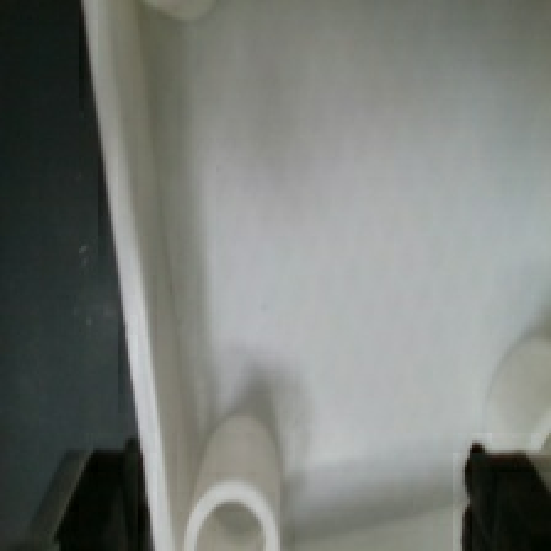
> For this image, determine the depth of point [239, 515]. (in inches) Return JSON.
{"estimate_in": 6.3}
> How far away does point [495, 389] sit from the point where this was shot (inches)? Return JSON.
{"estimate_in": 6.2}
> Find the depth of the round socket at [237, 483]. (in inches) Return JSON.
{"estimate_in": 5.3}
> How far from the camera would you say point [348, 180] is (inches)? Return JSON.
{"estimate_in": 5.6}
